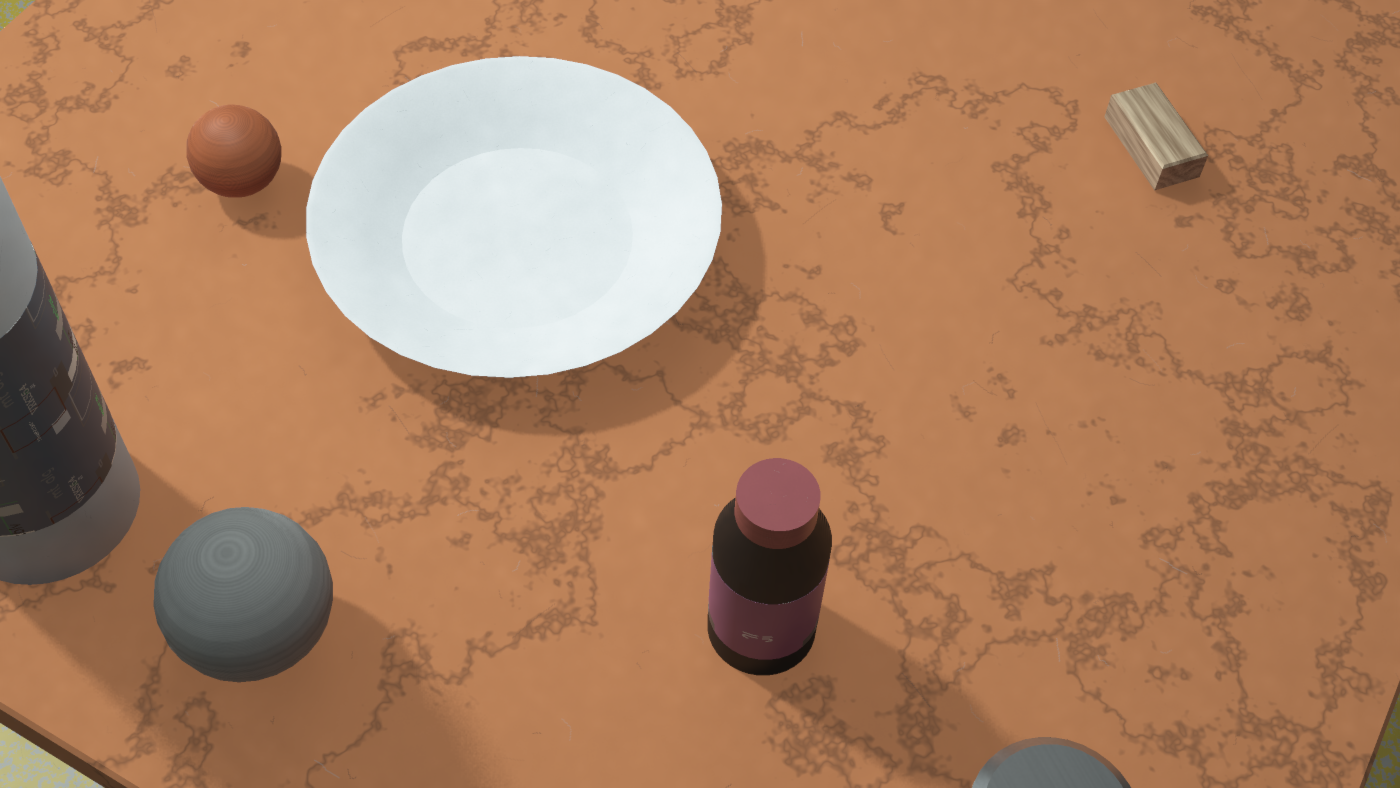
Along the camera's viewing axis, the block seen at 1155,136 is 32.9 inches out.
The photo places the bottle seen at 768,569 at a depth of 24.7 inches.
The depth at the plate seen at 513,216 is 32.1 inches.
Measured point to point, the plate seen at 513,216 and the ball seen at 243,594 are 9.8 inches apart.
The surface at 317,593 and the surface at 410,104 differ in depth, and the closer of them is the surface at 317,593.
